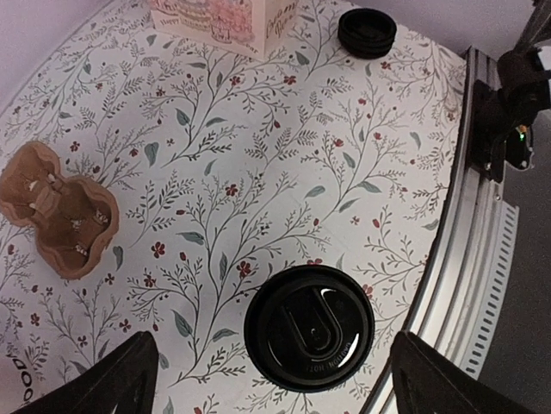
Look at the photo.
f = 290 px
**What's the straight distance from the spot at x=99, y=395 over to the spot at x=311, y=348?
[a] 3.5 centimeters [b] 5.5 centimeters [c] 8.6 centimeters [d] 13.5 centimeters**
d

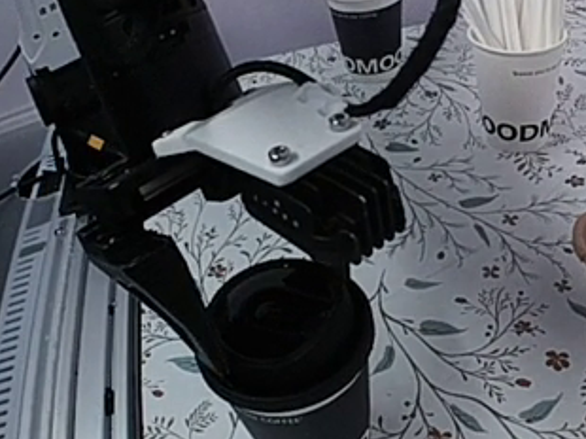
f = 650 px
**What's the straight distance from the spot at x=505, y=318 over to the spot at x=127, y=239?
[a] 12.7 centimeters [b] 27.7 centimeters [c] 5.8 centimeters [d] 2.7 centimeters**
b

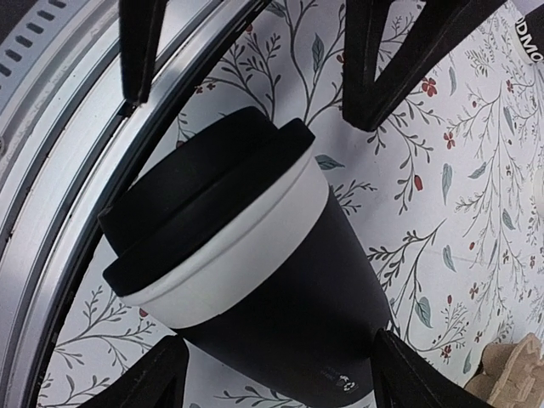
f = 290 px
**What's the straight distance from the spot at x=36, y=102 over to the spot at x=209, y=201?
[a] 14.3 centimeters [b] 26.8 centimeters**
a

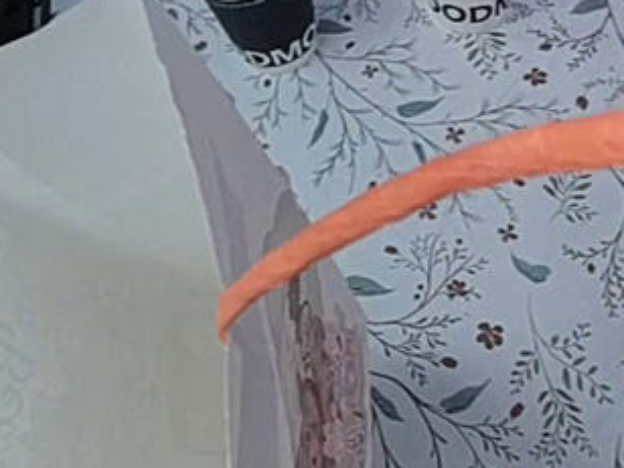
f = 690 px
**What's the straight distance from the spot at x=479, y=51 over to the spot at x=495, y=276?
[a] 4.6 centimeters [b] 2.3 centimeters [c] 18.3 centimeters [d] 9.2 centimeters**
c

